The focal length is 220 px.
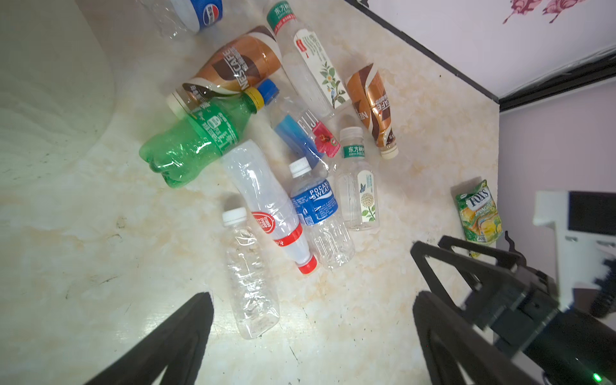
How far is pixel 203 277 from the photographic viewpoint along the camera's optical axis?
0.968ft

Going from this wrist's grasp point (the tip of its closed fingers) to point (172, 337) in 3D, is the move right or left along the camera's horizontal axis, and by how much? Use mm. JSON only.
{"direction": "left", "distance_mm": 45}

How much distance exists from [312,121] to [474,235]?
0.48 m

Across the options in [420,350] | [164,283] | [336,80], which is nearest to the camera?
[164,283]

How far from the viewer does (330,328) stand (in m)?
0.37

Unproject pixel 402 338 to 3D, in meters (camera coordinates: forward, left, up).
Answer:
(0.430, -0.182, -0.290)

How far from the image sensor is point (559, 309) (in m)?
0.17

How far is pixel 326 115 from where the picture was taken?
1.109 ft

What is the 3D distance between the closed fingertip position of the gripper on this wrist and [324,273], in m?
0.29

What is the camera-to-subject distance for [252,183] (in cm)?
27.9

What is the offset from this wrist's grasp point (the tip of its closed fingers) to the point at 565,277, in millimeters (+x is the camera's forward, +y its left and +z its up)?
(73, -198, -18)

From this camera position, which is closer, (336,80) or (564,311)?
(564,311)

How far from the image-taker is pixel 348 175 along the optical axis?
35.0cm

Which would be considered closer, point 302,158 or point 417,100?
point 302,158

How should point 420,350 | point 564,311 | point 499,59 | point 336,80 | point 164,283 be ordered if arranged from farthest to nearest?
point 499,59 > point 420,350 > point 336,80 > point 164,283 > point 564,311

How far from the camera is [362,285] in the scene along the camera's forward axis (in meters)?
0.40

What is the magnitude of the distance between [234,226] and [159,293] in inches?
4.60

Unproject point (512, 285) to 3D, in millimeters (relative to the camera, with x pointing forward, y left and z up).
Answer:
(160, -150, -71)

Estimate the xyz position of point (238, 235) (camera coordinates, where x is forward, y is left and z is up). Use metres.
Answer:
(0.317, 0.108, -0.072)

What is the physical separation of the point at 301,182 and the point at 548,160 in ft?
2.31

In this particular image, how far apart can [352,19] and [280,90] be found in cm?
22.6

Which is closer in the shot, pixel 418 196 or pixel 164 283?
pixel 164 283

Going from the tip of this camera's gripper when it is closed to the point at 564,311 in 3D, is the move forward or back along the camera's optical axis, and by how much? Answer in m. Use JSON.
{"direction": "forward", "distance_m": 0.074}

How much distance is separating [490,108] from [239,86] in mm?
708

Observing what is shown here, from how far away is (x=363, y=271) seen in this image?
40.4 centimetres

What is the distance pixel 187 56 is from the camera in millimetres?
306

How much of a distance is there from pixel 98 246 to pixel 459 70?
851 mm
